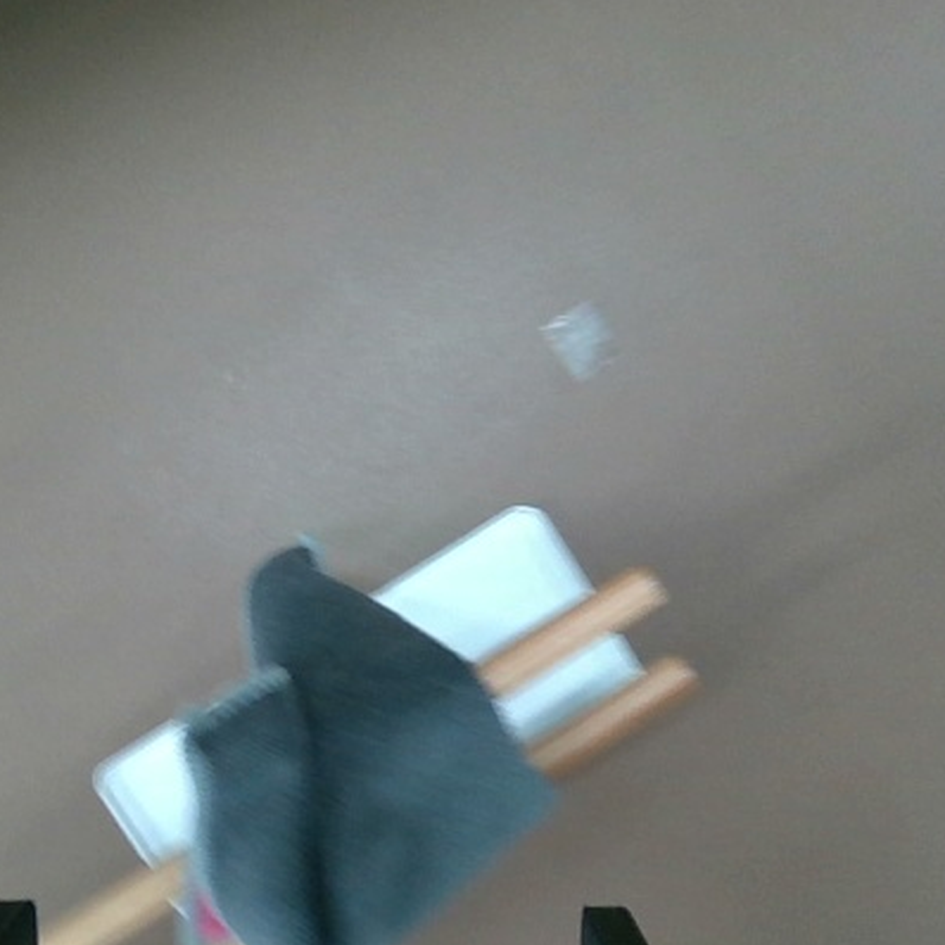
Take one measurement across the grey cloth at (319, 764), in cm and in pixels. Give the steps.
Real size ~ 10.5 cm
Endpoints: (195, 875), (449, 650)
Apparent size = sqrt((449 - 195)**2 + (875 - 650)**2) = 339 px
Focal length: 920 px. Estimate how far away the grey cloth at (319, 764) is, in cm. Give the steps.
Depth = focal length * real size / apparent size = 920 * 10.5 / 339 = 28.5 cm
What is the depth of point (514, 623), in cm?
42.1
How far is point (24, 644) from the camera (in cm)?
42.3
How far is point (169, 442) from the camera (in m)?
0.42
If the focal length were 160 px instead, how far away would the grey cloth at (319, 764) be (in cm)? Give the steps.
Depth = focal length * real size / apparent size = 160 * 10.5 / 339 = 5.0 cm
